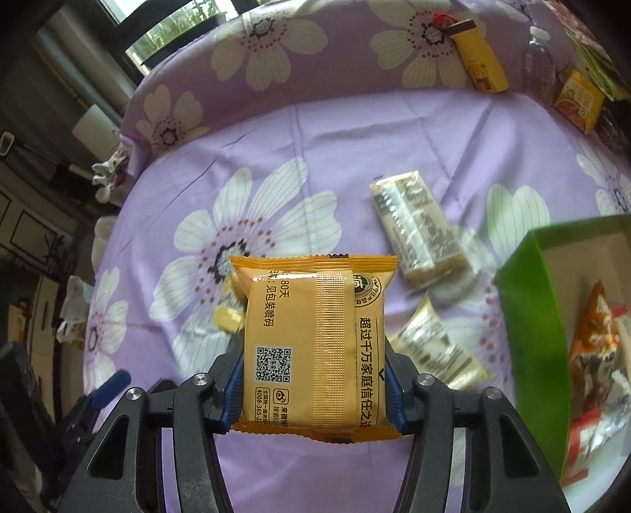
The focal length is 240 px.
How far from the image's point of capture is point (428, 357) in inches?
5.42

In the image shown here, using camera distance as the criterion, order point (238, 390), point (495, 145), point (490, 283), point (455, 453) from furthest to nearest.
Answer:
point (495, 145) → point (490, 283) → point (455, 453) → point (238, 390)

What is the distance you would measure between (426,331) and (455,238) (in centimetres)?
8.1

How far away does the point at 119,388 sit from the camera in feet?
0.547

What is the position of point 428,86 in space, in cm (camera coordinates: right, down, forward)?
(19.6, -31.2, 29.1)

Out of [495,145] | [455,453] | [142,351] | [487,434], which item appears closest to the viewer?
[487,434]

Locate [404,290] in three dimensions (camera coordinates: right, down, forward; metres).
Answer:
(0.073, 0.016, 0.185)

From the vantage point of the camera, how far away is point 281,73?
13.22 inches

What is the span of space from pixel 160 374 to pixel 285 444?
16.6 cm

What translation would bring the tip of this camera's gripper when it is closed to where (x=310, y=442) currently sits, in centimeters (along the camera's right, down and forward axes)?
(-0.4, 10.1, 2.9)

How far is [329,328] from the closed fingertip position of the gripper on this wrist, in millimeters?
39

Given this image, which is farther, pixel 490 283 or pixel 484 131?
pixel 484 131

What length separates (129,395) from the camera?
6.0 centimetres

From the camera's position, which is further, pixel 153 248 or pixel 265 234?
pixel 153 248

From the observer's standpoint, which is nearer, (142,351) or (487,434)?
(487,434)

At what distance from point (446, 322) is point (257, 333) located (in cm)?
14.5

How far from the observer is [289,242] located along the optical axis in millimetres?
239

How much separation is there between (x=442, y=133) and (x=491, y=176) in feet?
0.283

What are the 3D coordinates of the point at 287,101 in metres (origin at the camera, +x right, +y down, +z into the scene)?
(-0.046, -0.298, 0.354)

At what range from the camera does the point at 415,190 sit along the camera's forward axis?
0.656 ft

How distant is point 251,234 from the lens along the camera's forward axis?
25.9 cm

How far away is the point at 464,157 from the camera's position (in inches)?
8.31

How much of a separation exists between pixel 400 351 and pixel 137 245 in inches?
15.69

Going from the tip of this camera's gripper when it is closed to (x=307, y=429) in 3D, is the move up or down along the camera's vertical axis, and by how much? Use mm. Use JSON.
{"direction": "down", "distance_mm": 24}

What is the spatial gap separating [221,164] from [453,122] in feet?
1.098

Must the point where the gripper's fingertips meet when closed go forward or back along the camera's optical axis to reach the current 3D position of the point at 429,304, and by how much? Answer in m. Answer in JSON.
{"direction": "forward", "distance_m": 0.034}

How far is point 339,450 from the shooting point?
0.150m
